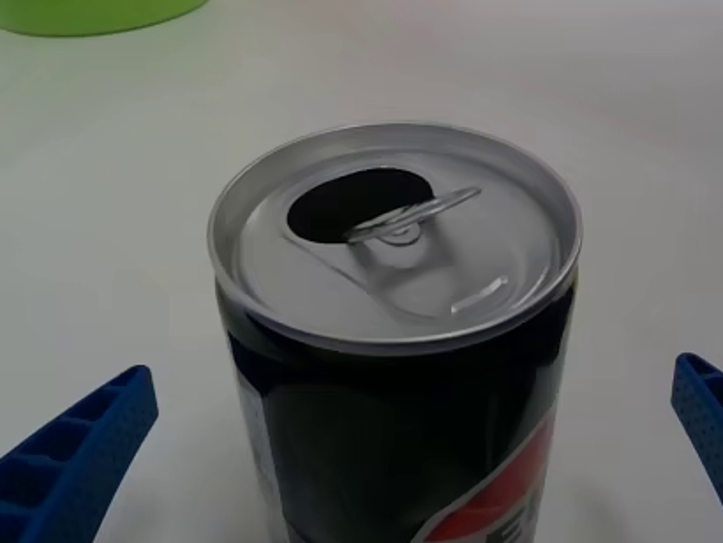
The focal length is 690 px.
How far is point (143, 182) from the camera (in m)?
0.295
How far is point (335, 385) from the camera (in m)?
0.084
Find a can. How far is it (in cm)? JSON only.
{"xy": [397, 344], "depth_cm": 8.1}
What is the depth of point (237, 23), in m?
0.451
